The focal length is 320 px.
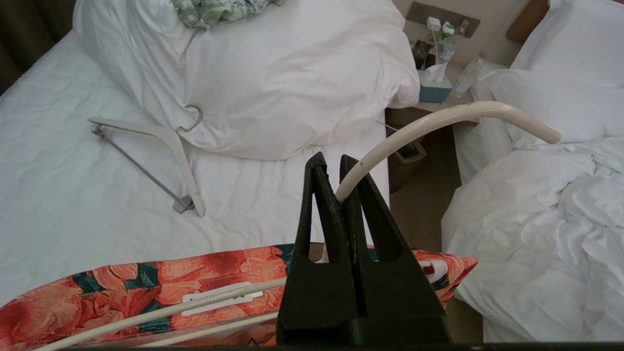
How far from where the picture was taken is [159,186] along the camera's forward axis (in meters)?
0.865

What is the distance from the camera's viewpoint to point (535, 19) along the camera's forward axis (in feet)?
4.330

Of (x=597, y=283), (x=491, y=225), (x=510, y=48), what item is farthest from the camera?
(x=510, y=48)

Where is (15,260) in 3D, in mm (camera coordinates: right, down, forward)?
(-645, 185, 691)

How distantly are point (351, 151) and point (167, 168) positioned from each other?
568 mm

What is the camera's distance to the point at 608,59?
1233 millimetres

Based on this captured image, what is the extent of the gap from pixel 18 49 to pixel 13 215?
1.307 metres

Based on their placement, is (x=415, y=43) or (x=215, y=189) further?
(x=415, y=43)

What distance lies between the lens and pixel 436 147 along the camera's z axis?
178.8 centimetres

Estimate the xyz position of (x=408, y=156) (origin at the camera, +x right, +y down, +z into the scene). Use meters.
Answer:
(0.473, -0.097, 1.580)

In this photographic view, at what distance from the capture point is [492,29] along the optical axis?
142.0cm

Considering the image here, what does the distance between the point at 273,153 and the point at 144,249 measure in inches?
16.77

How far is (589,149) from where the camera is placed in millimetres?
1109

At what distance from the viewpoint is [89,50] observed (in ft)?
3.447

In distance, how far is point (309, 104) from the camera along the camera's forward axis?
89.4cm

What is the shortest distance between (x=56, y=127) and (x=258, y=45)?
2.049 ft

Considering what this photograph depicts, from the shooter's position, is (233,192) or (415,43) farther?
(415,43)

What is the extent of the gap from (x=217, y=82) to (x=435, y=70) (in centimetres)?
92.4

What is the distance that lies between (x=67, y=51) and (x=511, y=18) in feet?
5.695

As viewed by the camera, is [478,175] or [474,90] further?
[474,90]

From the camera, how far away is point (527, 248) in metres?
0.948

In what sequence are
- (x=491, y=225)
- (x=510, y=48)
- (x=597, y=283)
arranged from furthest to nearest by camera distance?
(x=510, y=48), (x=491, y=225), (x=597, y=283)

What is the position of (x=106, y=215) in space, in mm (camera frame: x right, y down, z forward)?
(-513, 98, 790)
